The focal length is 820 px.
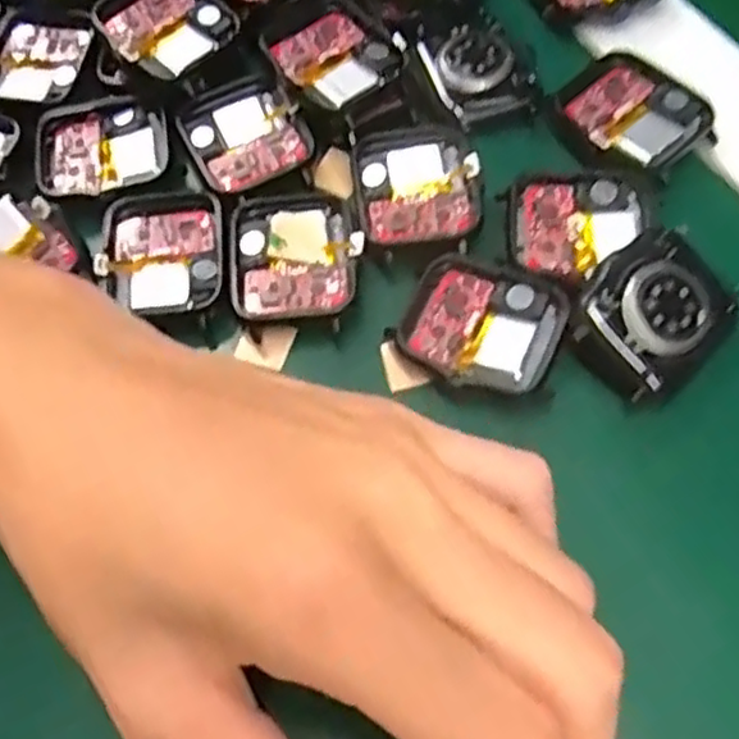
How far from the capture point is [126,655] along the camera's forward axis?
0.520 ft

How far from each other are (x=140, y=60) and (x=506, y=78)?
11.8cm

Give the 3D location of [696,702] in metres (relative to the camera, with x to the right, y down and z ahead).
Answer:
(0.086, 0.087, 0.213)

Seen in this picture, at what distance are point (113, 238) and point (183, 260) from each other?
0.023 metres

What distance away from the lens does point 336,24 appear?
0.891ft

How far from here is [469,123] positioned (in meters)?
0.267

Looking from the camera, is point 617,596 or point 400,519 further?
point 617,596

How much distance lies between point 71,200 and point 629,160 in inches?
6.75

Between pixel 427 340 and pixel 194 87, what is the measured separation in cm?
11.7

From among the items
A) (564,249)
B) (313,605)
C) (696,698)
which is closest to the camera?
(313,605)

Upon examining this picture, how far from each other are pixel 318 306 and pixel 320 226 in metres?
0.028

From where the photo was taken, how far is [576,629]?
155 mm

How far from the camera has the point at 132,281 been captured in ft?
0.804

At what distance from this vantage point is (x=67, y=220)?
249mm

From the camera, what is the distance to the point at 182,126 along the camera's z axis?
10.44 inches

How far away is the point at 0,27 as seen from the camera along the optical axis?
0.288 m

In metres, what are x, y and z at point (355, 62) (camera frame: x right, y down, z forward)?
(-0.005, -0.098, 0.265)

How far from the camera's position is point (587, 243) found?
0.795 ft

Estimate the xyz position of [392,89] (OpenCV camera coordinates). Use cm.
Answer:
(0.7, -8.9, 26.2)

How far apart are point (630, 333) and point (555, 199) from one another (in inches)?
2.04

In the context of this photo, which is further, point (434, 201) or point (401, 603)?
point (434, 201)

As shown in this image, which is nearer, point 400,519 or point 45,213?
point 400,519

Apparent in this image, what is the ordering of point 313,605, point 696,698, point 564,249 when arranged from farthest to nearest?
1. point 564,249
2. point 696,698
3. point 313,605
